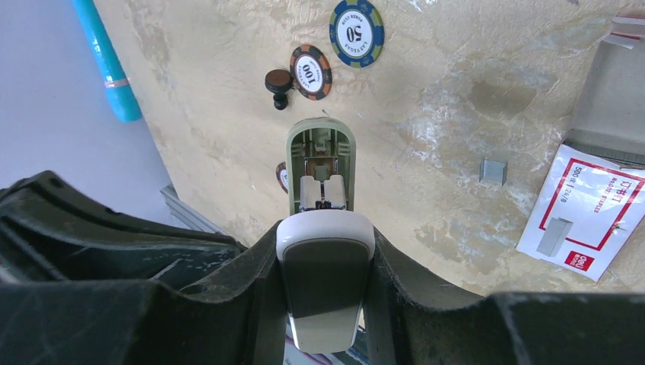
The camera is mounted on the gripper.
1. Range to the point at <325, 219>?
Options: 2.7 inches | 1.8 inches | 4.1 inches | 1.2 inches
4.1 inches
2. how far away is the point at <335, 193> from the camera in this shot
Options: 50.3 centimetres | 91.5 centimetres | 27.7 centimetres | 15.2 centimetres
15.2 centimetres
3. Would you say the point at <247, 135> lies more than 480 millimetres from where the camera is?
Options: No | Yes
No
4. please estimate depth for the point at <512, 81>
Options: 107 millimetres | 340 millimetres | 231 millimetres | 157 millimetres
157 millimetres
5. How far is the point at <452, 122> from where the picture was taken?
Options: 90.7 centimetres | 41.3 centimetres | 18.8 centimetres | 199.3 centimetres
18.8 centimetres
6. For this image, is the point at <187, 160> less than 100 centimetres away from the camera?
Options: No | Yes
Yes
